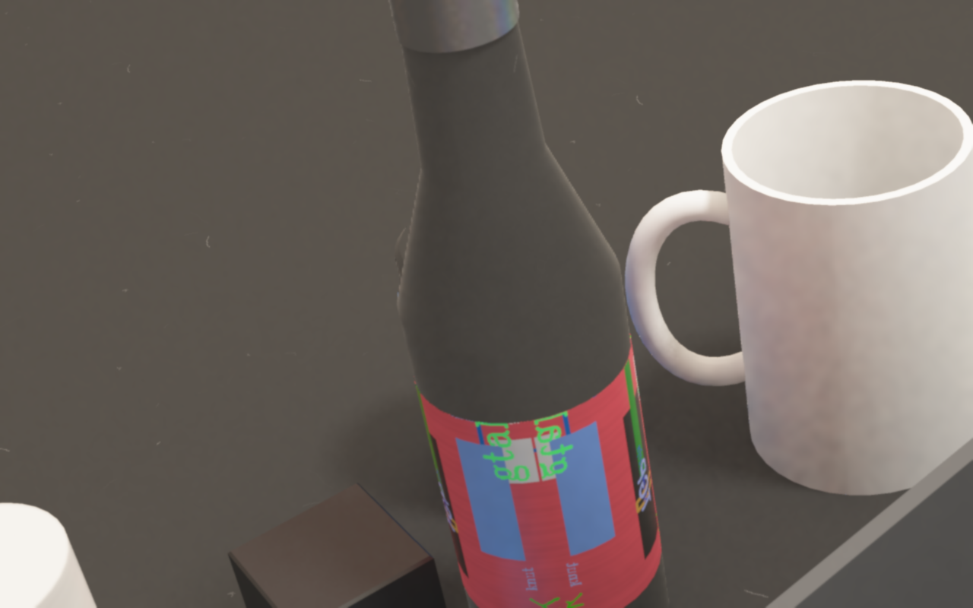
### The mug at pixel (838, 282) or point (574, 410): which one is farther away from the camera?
The mug at pixel (838, 282).

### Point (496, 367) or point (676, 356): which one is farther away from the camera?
Point (676, 356).

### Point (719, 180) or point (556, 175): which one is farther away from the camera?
Point (719, 180).

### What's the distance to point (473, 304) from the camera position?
0.415 m.

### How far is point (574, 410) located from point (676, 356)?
0.147 m.

